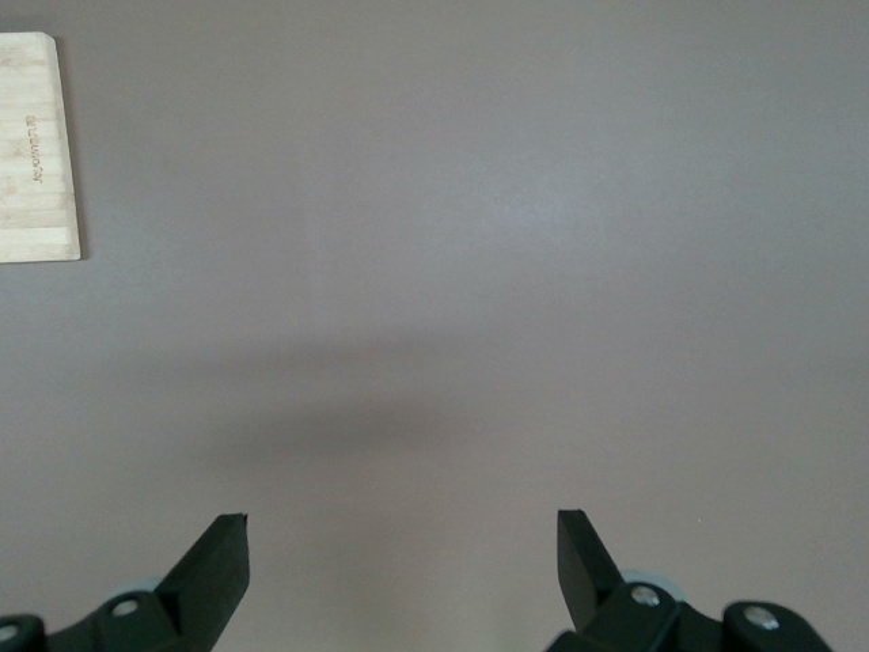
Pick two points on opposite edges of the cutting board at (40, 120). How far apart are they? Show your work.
True size ≈ 23.9 cm
Endpoints: (40, 33), (40, 260)
Size in the image = 260 - 33 = 227 px
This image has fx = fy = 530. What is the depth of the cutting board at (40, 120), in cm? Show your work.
Distance = focal length · true size / size in the image = 530 · 23.9 / 227 = 55.8 cm
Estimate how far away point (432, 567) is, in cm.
62.4
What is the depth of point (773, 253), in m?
0.573
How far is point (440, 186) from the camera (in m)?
0.572
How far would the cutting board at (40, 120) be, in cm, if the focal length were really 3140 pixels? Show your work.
Distance = focal length · true size / size in the image = 3140 · 23.9 / 227 = 330.6 cm
